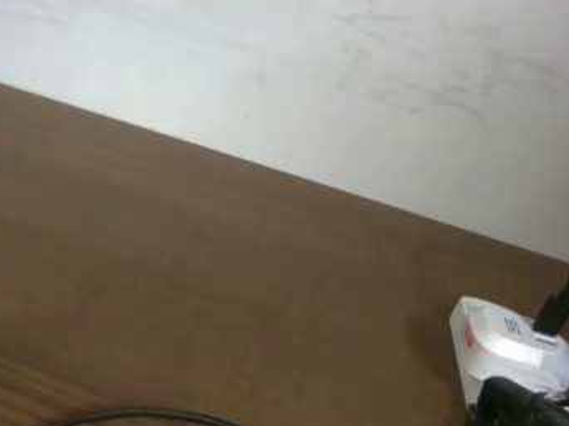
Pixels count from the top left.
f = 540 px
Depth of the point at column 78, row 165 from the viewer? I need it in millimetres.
513 millimetres.

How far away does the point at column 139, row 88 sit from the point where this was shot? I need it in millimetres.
618 millimetres.

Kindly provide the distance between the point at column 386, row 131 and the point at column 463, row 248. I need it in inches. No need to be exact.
6 inches.

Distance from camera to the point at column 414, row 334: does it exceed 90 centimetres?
No.

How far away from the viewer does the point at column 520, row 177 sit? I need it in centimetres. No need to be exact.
61 centimetres.

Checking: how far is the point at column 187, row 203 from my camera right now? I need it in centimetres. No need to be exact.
51 centimetres.

